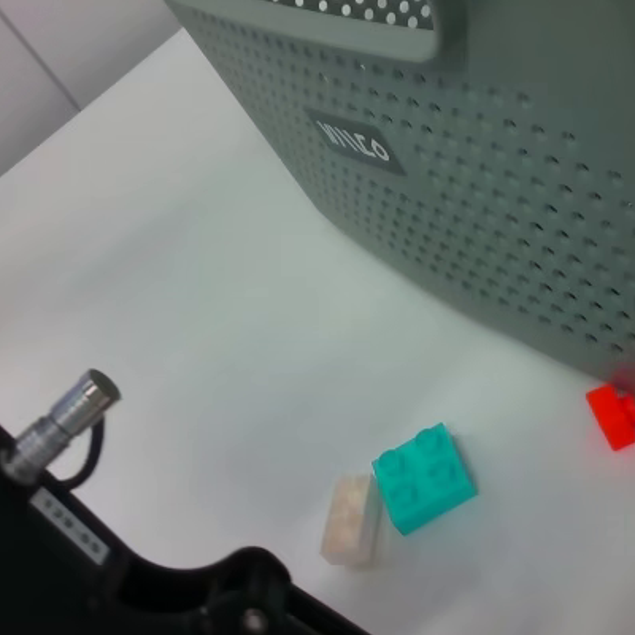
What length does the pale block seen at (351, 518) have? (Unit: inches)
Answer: 1.4 inches
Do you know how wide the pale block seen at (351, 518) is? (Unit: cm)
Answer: 2.0 centimetres
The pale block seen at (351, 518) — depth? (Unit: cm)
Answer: 35.4 centimetres
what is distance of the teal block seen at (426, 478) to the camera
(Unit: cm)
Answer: 34.7 centimetres
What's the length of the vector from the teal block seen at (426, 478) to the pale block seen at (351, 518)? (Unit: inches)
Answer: 1.3 inches
